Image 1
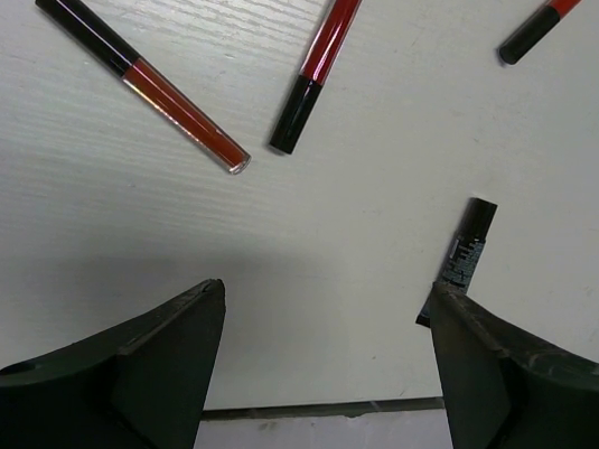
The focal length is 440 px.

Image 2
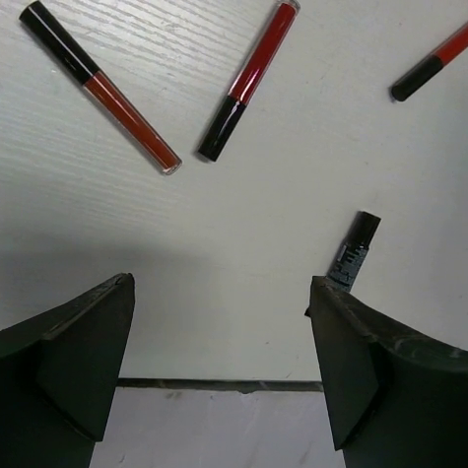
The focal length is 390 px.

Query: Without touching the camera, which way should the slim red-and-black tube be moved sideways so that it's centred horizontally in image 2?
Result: left
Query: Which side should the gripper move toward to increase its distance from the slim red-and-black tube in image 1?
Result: left
